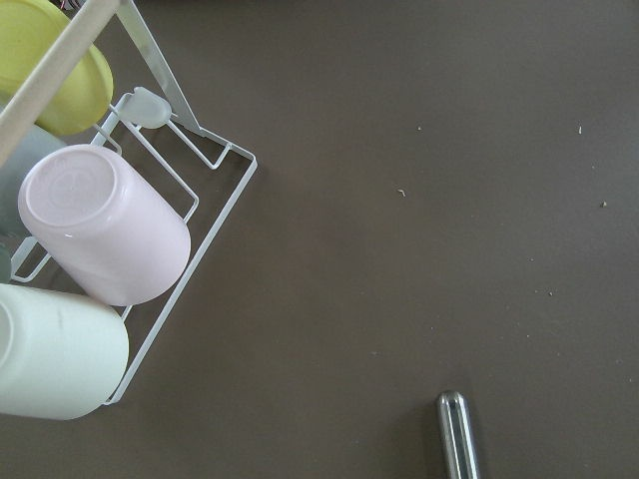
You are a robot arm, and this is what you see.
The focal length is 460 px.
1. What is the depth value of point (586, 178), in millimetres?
411
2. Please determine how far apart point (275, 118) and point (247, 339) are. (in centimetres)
19.6
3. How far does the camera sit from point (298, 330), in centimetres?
37.5
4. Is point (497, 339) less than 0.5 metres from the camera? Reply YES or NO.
YES
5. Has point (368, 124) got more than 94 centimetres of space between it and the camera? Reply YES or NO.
NO
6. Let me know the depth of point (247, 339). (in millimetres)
373
